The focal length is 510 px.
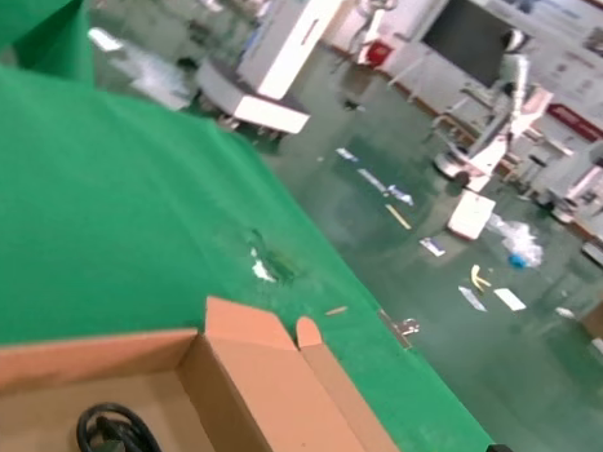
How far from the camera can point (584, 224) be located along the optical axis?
21.485ft

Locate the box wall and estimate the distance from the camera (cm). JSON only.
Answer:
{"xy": [235, 406], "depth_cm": 41.9}

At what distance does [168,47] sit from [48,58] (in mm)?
2674

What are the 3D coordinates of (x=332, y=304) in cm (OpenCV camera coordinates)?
(4.4, 11.3, 73.1)

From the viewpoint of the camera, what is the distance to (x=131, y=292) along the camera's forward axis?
0.519 meters

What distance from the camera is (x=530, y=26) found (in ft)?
21.935

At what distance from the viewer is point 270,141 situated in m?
3.491

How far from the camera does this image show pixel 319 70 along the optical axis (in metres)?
6.488

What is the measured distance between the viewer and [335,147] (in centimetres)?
433.8

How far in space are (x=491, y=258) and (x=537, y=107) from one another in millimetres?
1799

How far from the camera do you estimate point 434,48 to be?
7.115m

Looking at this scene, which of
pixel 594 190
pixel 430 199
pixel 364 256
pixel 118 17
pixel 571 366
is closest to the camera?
pixel 364 256

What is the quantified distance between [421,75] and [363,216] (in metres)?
4.504

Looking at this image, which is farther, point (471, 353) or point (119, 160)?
point (471, 353)

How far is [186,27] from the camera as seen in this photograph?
464.4cm

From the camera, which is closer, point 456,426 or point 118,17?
point 456,426

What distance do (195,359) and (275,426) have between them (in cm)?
9.4

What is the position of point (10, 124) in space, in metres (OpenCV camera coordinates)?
(-0.371, -0.130, 0.627)
